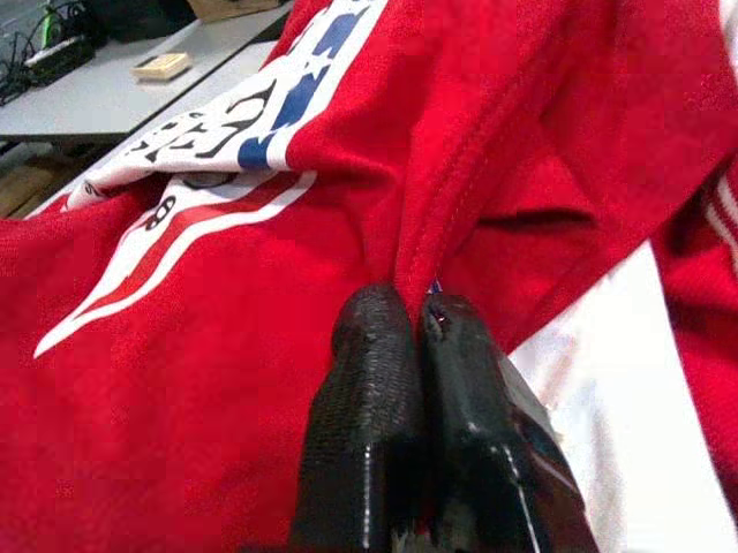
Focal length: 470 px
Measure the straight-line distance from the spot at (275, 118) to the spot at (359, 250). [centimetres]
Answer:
5.0 cm.
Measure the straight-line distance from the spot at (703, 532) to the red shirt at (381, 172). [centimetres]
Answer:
9.1 cm.
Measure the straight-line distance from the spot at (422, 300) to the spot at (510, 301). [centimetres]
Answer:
3.0 cm.
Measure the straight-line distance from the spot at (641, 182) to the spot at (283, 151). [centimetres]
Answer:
8.6 cm.
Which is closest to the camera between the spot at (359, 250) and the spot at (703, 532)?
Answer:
The spot at (703, 532).
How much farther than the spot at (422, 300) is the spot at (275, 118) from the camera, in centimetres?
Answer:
4.1 cm.
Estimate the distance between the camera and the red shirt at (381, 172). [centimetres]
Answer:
10.9 cm.
